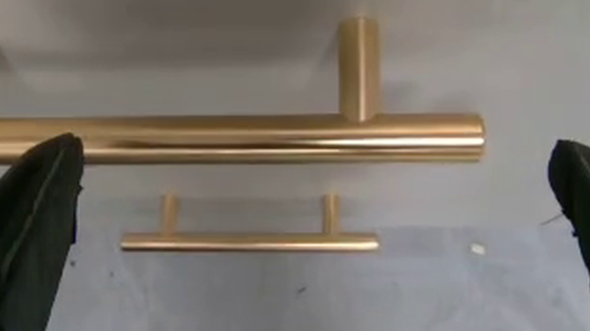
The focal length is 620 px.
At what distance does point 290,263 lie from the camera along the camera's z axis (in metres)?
0.541

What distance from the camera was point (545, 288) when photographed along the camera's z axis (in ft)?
1.730

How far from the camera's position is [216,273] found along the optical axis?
1.787ft

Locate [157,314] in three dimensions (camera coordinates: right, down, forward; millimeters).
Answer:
(-122, 133, 542)

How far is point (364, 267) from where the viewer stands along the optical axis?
1.766ft

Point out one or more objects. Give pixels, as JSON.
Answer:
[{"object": "handle", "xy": [161, 137]}]

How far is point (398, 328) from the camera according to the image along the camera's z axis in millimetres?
526

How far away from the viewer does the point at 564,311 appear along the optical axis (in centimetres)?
52.2

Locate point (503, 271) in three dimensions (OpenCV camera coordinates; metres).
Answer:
(0.178, 0.091, 0.532)

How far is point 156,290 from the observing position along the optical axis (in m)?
0.546

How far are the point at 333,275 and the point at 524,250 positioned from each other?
165mm

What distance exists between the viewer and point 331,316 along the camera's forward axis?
0.531 m
